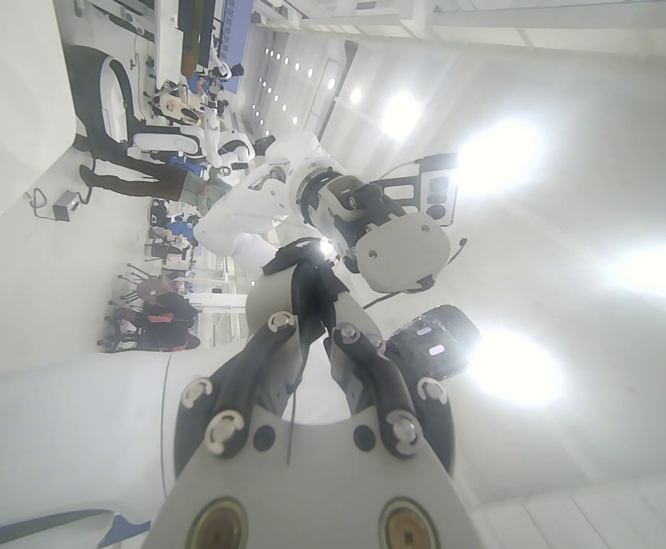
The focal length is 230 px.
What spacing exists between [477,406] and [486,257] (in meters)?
3.022

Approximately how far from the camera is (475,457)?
4.681m

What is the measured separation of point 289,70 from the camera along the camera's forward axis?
772.1 centimetres

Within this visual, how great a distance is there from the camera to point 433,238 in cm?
15.0

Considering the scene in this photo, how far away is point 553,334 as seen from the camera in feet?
13.273

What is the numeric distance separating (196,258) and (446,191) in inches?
267.96

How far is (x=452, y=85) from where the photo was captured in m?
4.876

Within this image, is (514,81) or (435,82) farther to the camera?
(435,82)

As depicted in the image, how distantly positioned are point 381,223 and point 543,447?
6.313 m

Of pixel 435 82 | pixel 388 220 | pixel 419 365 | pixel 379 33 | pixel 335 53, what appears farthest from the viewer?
pixel 335 53

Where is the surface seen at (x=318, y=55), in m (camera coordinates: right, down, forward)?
(-0.045, -6.451, 6.903)

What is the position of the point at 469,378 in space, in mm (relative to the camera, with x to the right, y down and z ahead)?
(3104, 2205, 4821)

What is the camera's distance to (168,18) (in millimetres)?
1553

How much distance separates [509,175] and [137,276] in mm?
7000

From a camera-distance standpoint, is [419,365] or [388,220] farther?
[419,365]

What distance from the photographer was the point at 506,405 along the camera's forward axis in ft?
14.510

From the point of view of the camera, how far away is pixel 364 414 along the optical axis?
0.226 feet

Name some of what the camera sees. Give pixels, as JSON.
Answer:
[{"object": "zip tie", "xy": [294, 400]}]
